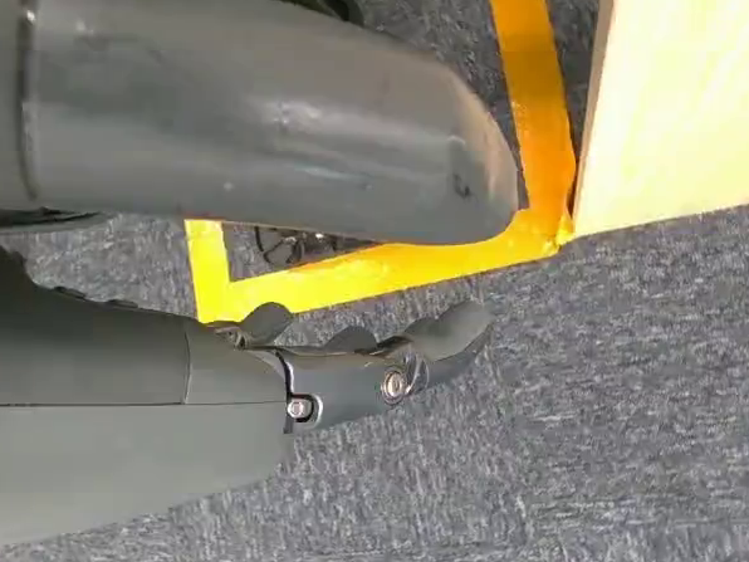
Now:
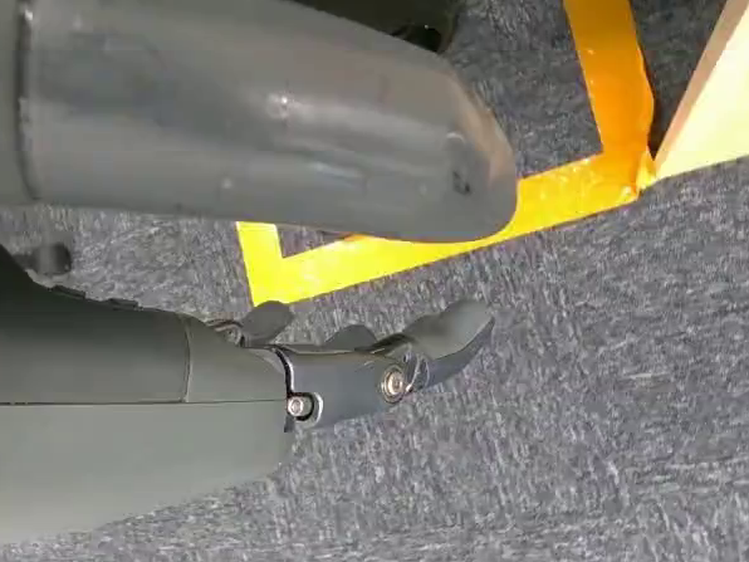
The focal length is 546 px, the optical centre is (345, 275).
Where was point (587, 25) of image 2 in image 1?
[524, 87]
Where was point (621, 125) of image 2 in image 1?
[546, 183]
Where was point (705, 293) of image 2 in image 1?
[612, 345]
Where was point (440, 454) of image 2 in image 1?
[365, 481]
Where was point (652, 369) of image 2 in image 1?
[561, 412]
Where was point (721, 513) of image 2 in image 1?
[614, 550]
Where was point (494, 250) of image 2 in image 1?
[426, 291]
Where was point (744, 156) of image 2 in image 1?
[651, 222]
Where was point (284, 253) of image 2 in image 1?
[232, 277]
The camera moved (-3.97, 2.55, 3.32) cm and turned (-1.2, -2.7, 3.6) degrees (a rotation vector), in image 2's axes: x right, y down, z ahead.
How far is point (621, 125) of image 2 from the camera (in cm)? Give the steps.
Match in image 1: (546, 183)
Lens distortion: small
Without the rotation = (546, 183) rotated by (1.2, 2.7, -3.6) degrees = (570, 156)
Shift in x = 570 - 621 = -51 px
Pixels from centre = 570 - 345 = 225 px
Depth = (focal length * move right - pixels from centre * move ahead) / shift = (546 * (-3.97) - 225 * 3.32) / (-51) = (-2167.62 - 747) / (-51) = -2914.62 / (-51) = 57.1 cm
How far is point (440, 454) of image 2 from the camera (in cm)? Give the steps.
Match in image 1: (365, 481)
Lens distortion: small
Without the rotation = (365, 481) rotated by (1.2, 2.7, -3.6) degrees = (403, 466)
Shift in x = 403 - 440 = -37 px
Pixels from centre = 403 - 345 = 58 px
Depth = (focal length * move right - pixels from centre * move ahead) / shift = (546 * (-3.97) - 58 * 3.32) / (-37) = (-2167.62 - 192.56) / (-37) = -2360.18 / (-37) = 63.8 cm
